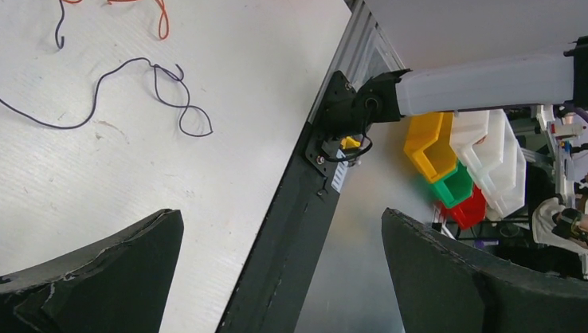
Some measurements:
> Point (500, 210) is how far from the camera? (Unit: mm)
966 mm
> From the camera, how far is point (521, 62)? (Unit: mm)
370 mm
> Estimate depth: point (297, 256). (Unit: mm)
529 mm
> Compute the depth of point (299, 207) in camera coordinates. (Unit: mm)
542 mm
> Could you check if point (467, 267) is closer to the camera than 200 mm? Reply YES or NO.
YES
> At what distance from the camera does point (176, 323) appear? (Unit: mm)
379 mm
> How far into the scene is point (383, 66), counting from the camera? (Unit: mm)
779 mm
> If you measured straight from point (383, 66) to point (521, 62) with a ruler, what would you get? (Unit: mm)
426 mm
